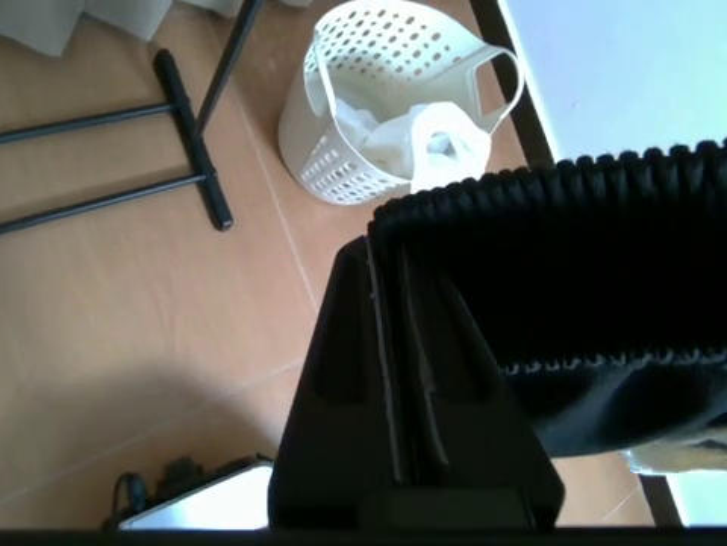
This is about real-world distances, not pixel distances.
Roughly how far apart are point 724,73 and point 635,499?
1.227m

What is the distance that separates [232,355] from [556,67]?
1.173 m

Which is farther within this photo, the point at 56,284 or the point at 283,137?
the point at 283,137

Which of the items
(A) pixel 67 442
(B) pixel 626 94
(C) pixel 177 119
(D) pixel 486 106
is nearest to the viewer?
(A) pixel 67 442

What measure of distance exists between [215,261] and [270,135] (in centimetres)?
33.4

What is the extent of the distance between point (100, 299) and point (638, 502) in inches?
64.51

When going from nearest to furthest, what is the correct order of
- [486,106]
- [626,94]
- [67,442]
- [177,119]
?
[67,442] < [177,119] < [626,94] < [486,106]

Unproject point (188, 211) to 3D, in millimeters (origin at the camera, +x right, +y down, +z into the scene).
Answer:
(-378, -132, 1053)

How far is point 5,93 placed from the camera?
3.036 ft

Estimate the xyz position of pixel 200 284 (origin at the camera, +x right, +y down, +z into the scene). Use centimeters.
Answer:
(-34.8, 2.4, 104.2)

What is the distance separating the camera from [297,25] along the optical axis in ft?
4.119

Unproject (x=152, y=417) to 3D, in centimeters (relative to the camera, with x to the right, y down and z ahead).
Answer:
(-41.6, 28.5, 95.6)

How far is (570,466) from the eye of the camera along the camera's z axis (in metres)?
1.449

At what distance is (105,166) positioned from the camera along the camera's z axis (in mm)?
987

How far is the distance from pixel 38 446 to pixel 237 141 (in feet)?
2.397

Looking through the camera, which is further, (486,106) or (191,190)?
(486,106)

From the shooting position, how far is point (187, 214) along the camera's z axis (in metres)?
1.051

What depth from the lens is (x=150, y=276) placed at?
997 millimetres

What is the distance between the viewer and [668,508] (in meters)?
1.533

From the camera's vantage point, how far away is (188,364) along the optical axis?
3.295 feet

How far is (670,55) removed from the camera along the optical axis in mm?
1165

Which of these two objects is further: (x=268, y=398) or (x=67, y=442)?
(x=268, y=398)

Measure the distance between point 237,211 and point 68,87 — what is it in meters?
0.415
